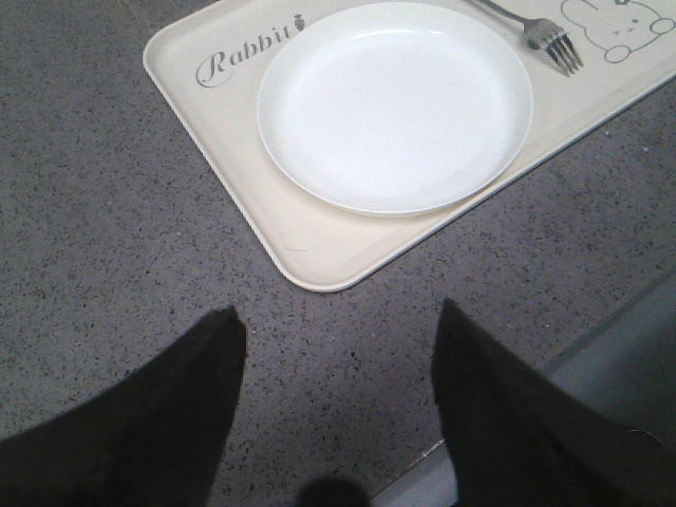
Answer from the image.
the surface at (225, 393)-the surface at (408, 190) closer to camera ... the surface at (225, 393)
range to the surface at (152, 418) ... 0.08 m
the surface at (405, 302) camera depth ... 0.30 m
